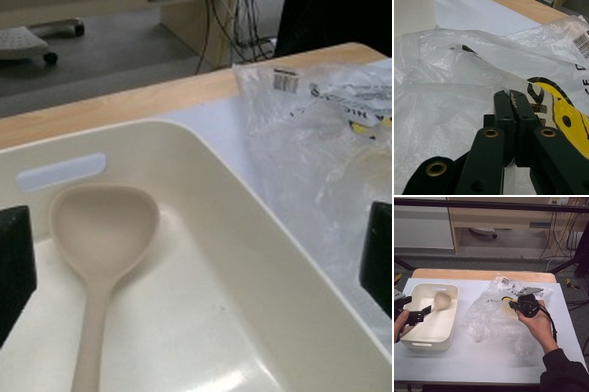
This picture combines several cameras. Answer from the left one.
is the beige spoon at 102,243 more distant from the lens than the spot at pixel 338,250
Yes or no?
No
What distance is the spot at pixel 287,225 from the camera at? Tell me briefly.
Looks like 36.3 cm.
Nearer to camera: the spot at pixel 131,259, or the spot at pixel 189,44? Answer in a sentence.
The spot at pixel 131,259 is closer.
Estimate the camera's range to the spot at pixel 60,83. Answer in a sentence.
It's about 160.3 cm away.
Distance to the spot at pixel 329,202 exceeds distance to the spot at pixel 146,127 by how much? Tell me briefly.
Looks like 9.7 cm.
distance the spot at pixel 131,259 and the beige spoon at 102,243
Answer in a sentence.
That's roughly 2.9 cm.
